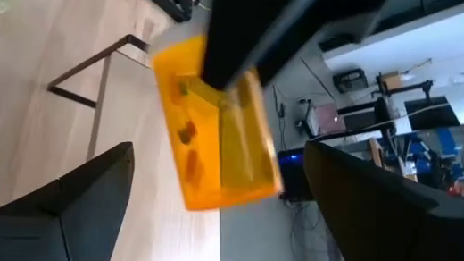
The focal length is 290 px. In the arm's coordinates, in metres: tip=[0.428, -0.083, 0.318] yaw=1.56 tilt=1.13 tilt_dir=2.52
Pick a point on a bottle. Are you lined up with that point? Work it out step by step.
Bottle: at (217, 134)
Where the gripper would land if lowered vertically: (197, 157)
Gap right in the image ≈ 0.002 m
Gap up in the image ≈ 0.008 m
Image right, in the arm's axes = (cos(yaw), sin(yaw)) = (cos(1.56), sin(1.56)) = (0.011, 1.000)
Image up, in the arm's axes = (-sin(yaw), cos(yaw)) = (-1.000, 0.011)
Move = gap right × image right + gap up × image up = 0.002 × (0.011, 1.000) + 0.008 × (-1.000, 0.011) = (-0.008, 0.002) m
New position = tip + move = (0.428, -0.083) + (-0.008, 0.002) = (0.420, -0.081) m
Distance to move = √((-0.008)² + 0.002²) = 0.008 m
Lined up (within 0.02 m)? 0.008 < 0.02, so yes
